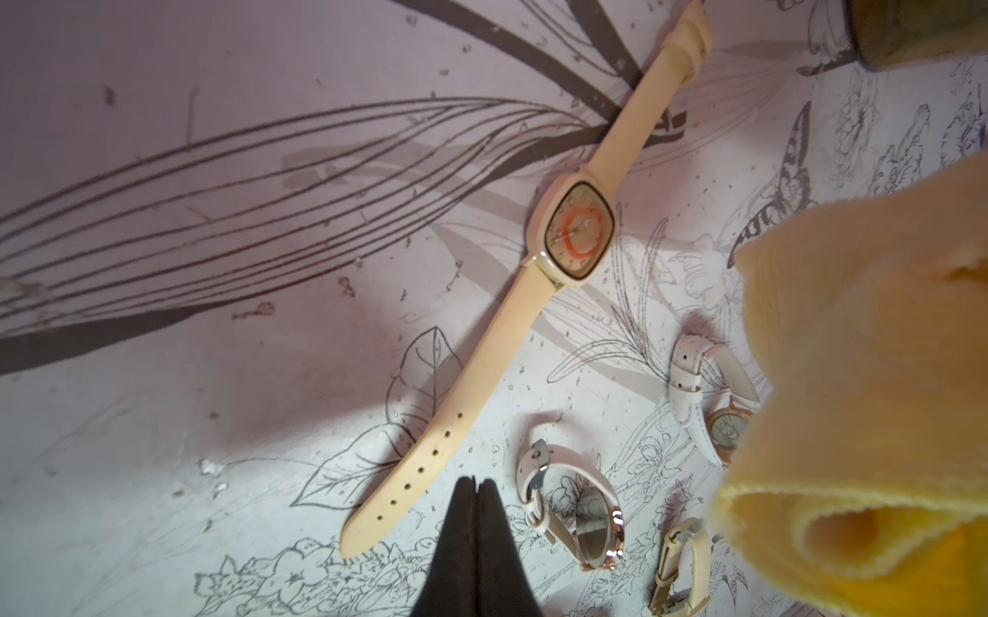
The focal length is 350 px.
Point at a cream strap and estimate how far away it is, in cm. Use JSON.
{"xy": [427, 459], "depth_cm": 11.3}
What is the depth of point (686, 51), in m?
0.124
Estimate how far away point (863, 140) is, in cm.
22.3
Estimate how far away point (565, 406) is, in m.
0.151
